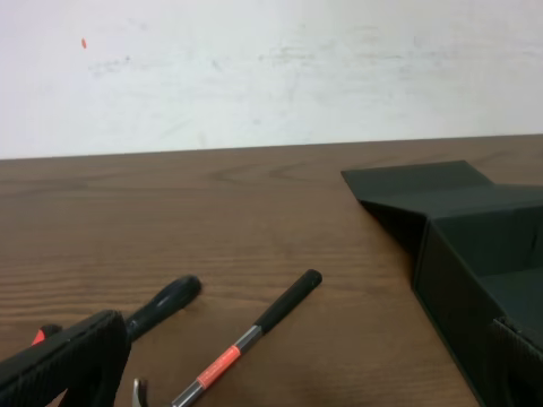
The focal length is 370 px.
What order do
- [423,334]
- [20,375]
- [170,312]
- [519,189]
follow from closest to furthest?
[20,375], [423,334], [170,312], [519,189]

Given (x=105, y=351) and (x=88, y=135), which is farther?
(x=88, y=135)

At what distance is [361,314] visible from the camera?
305 mm

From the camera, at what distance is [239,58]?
54.0 cm

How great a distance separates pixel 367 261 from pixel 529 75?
1.570ft

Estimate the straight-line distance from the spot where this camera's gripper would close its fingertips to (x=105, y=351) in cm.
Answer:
4.8

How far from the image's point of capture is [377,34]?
1.731 feet

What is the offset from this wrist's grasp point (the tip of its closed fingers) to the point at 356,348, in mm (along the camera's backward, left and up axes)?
(-183, -58, -78)

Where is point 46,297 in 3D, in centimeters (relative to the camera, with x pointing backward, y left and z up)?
(-34.7, 19.9, -8.5)

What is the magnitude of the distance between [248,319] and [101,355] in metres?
0.232

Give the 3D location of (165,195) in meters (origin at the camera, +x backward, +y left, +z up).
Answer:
(-0.493, 0.136, 0.011)

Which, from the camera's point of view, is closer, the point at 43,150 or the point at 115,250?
the point at 115,250

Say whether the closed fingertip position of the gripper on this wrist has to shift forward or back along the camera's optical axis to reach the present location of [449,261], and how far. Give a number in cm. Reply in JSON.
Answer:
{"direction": "forward", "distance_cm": 16.2}

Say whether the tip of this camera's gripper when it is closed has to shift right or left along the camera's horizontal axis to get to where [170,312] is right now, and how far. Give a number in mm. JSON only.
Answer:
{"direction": "left", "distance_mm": 92}

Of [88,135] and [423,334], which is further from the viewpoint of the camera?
[88,135]

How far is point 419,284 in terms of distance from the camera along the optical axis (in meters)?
0.314

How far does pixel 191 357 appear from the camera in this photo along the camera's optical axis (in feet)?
0.930

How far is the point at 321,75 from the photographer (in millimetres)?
556

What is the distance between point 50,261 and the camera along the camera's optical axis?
15.36 inches

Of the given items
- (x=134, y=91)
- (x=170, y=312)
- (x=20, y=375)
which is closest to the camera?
(x=20, y=375)

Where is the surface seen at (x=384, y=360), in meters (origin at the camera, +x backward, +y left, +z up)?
(-0.268, -0.085, -0.118)

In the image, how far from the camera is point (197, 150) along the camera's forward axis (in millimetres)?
603

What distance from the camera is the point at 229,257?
37.9cm

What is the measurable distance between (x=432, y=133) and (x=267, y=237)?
0.389m

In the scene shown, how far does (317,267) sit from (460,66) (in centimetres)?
42.9

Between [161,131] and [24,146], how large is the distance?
207 mm

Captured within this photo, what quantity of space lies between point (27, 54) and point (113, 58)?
0.111 m
